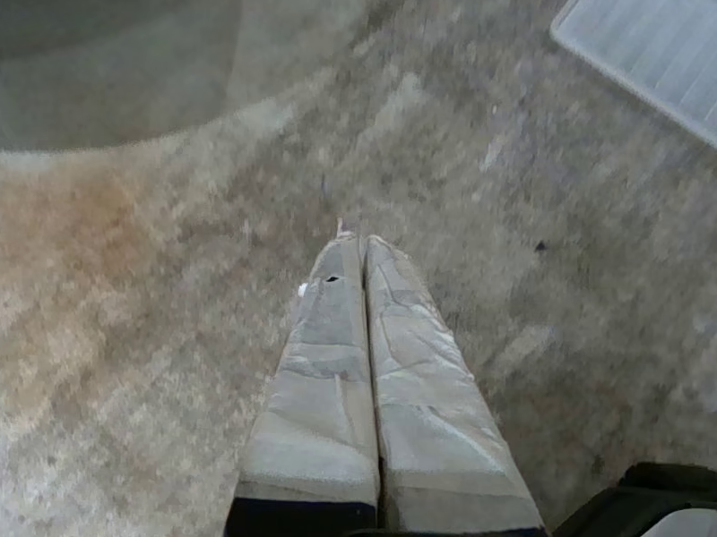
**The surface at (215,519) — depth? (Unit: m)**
0.572m, roughly.

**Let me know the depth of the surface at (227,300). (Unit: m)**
Roughly 0.617m from the viewpoint.

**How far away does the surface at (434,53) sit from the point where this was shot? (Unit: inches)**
27.2in or so.

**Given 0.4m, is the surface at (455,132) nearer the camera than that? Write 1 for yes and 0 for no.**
0

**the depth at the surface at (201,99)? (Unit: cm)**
Maybe 65.7cm.

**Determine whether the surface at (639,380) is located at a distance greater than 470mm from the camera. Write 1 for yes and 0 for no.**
1

